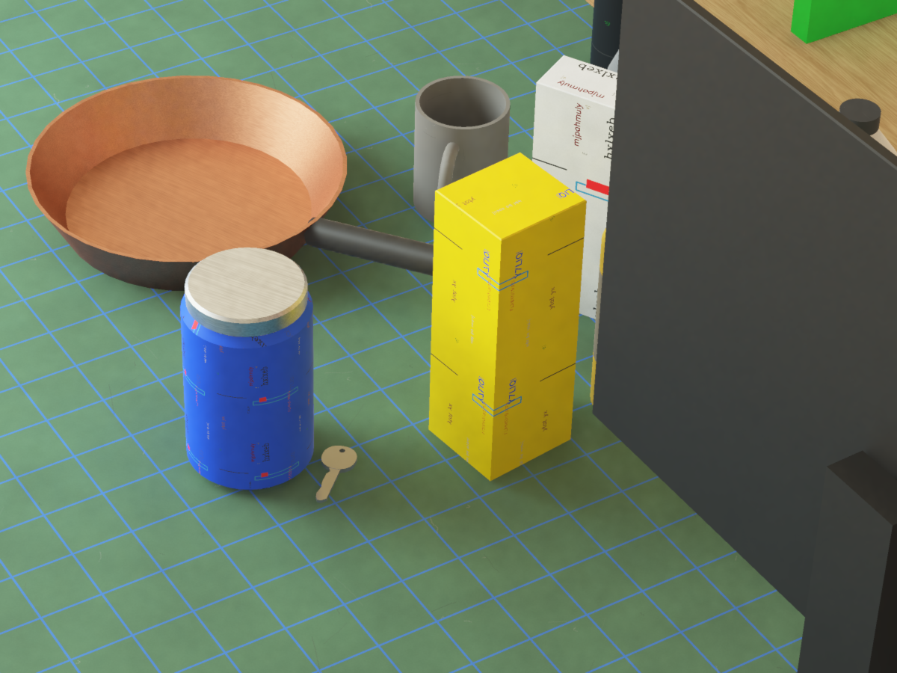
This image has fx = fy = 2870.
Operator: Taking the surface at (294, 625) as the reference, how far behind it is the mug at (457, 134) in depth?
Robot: About 0.28 m.
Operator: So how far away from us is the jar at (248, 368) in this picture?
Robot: About 1.86 m.
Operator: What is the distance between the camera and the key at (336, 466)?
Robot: About 1.95 m.
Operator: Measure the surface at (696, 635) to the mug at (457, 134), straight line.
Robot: About 0.47 m.
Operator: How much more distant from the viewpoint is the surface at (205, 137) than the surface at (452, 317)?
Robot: About 0.34 m.
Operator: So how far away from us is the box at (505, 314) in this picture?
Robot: About 1.86 m.
